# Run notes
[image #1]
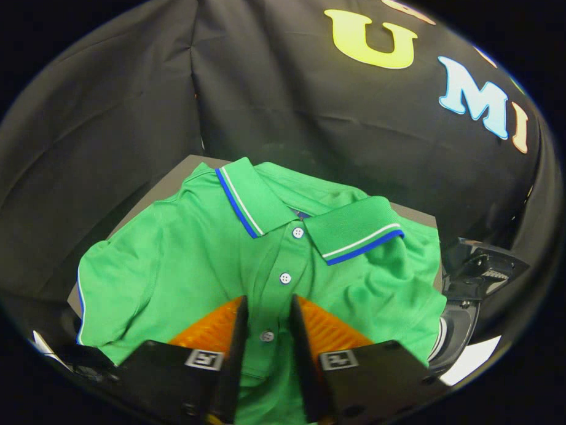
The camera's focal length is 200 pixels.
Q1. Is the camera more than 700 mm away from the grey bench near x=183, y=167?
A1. No

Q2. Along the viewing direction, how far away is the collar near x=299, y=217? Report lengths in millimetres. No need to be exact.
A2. 205 mm

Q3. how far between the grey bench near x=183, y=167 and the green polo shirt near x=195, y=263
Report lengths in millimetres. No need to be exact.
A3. 212 mm

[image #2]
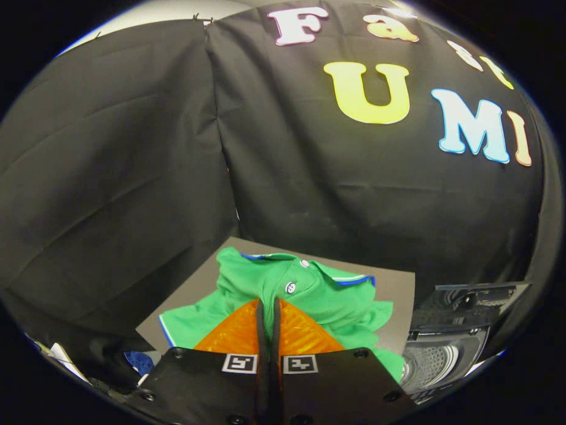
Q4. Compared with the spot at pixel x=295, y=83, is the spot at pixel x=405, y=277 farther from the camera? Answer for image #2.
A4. No

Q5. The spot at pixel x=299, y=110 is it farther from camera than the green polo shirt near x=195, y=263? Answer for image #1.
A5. Yes

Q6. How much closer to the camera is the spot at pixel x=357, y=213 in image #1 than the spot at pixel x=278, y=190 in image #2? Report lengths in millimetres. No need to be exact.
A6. 699 mm

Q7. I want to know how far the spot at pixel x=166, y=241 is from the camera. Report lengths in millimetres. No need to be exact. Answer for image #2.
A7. 715 mm

